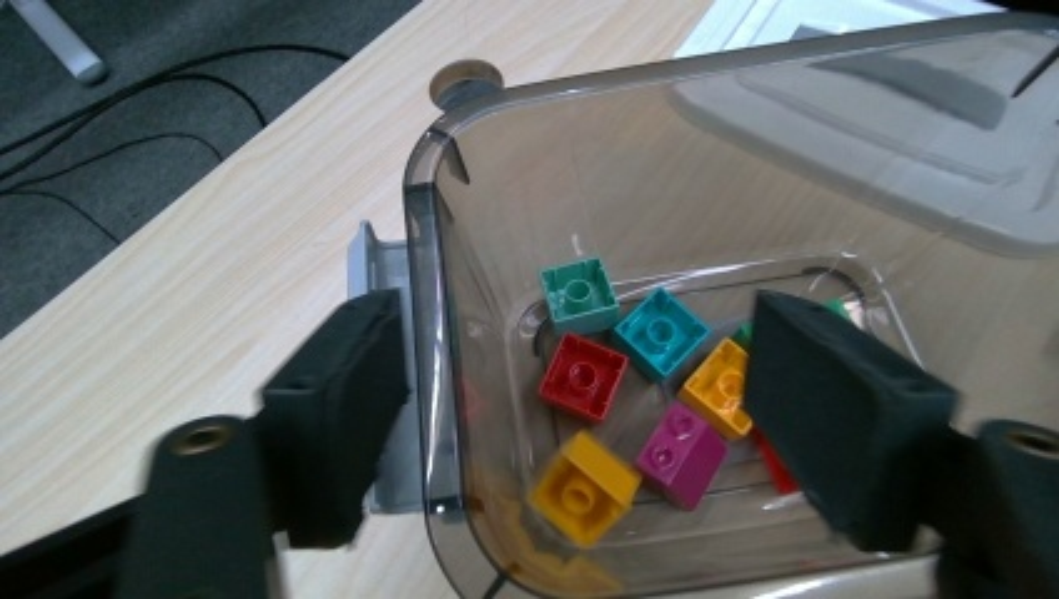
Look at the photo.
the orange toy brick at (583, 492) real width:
34mm
